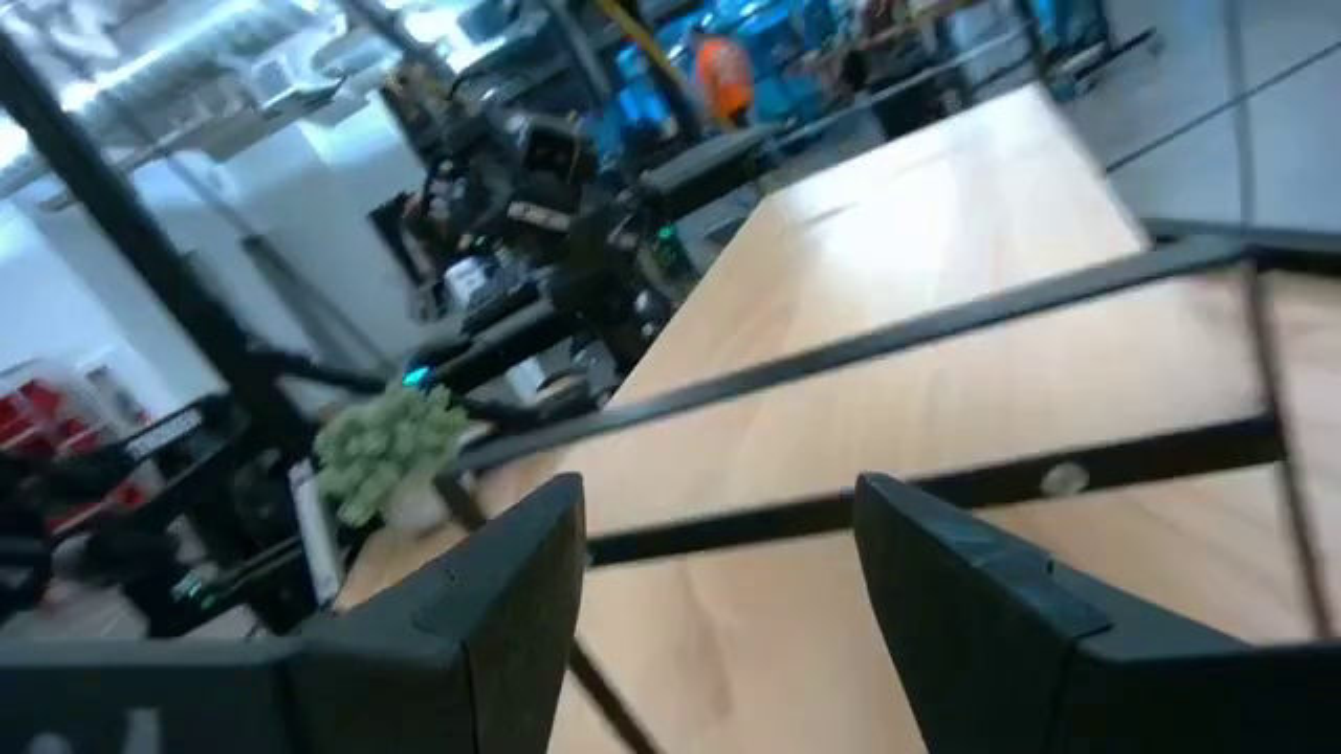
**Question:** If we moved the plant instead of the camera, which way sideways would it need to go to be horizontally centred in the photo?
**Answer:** right

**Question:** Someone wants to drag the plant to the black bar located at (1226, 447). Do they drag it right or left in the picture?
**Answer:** right

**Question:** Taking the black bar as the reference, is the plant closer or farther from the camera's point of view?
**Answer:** farther

